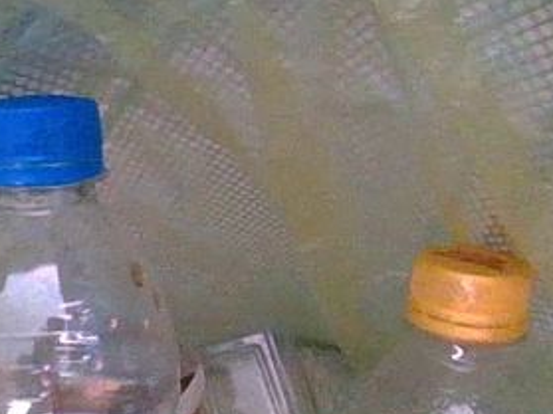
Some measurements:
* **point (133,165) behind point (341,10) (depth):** 5.3 centimeters
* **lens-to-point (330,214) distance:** 24.8 centimeters
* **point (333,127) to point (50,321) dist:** 8.8 centimeters
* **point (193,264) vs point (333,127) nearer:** point (333,127)
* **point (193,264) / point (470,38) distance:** 14.8 centimeters
